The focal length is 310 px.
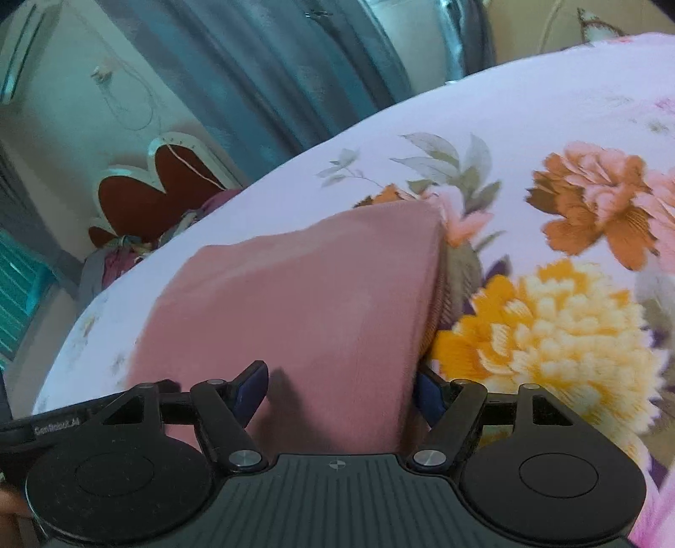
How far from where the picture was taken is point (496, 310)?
14.8cm

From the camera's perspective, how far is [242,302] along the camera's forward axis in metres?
0.19

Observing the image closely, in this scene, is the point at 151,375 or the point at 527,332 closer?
the point at 527,332

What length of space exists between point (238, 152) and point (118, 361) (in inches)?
45.11

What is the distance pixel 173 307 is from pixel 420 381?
19.2 centimetres

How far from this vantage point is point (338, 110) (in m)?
1.09

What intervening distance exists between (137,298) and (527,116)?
634mm

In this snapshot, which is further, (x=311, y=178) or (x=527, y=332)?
(x=311, y=178)

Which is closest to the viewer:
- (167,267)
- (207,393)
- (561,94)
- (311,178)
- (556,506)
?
(556,506)

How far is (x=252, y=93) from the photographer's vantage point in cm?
106.3

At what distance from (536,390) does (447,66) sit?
125.4 centimetres

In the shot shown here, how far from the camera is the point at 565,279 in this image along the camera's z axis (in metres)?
0.13

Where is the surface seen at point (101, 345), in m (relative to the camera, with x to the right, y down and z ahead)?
(-0.459, 0.112, 0.486)

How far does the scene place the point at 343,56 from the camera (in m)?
0.89

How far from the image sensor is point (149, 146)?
1.34 metres

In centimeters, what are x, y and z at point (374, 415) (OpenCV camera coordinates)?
(1.5, 4.9, 11.4)

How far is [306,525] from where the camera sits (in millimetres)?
40

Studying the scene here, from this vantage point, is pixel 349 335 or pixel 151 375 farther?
pixel 151 375

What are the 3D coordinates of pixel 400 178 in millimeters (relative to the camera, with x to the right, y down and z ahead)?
(58, -98, 261)

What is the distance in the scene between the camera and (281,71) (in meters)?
0.99

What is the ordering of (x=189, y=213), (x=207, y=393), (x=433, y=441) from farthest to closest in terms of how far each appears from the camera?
(x=189, y=213)
(x=207, y=393)
(x=433, y=441)

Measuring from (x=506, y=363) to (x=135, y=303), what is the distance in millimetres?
569

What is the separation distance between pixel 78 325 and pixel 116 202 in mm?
1205
